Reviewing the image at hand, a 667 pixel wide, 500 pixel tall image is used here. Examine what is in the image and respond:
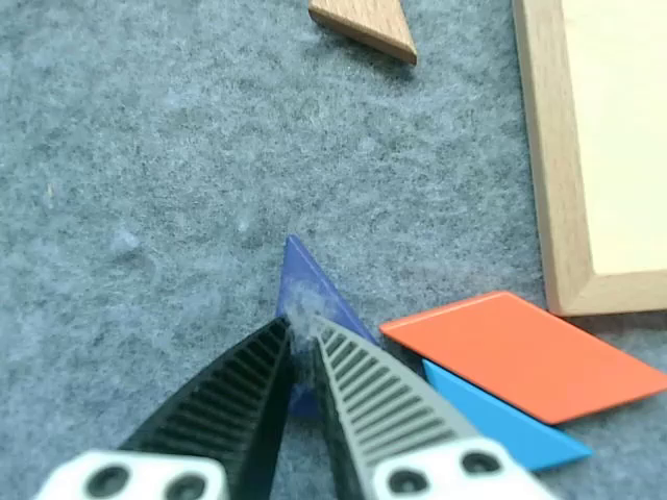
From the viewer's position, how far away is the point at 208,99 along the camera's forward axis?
13.7 centimetres

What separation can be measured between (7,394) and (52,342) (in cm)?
2.0

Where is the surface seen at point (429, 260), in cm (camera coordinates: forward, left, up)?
(13.0, -2.6, -0.3)

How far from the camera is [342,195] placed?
13.3 centimetres

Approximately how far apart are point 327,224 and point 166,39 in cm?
7.3

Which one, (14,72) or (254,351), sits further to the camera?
(14,72)

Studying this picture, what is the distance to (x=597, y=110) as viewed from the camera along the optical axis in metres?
0.13

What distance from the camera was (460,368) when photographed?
11.9 cm

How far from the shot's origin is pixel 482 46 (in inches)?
5.21

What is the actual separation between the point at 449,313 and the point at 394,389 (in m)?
0.04

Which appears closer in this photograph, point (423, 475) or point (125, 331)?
point (423, 475)

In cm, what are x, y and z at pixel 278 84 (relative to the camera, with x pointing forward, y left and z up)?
(13.6, 1.6, 4.8)

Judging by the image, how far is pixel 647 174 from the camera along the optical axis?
12.5 cm

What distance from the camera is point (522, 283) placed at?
128mm

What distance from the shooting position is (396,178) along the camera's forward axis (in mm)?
132

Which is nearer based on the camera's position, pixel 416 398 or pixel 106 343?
pixel 416 398

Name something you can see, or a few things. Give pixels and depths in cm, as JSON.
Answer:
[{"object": "orange parallelogram", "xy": [521, 353], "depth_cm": 11.8}, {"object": "wooden triangle", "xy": [365, 27], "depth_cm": 12.6}, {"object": "small violet triangle", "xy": [307, 285], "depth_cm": 12.5}, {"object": "light blue triangle", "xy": [501, 422], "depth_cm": 11.8}]

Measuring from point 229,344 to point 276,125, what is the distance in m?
0.06
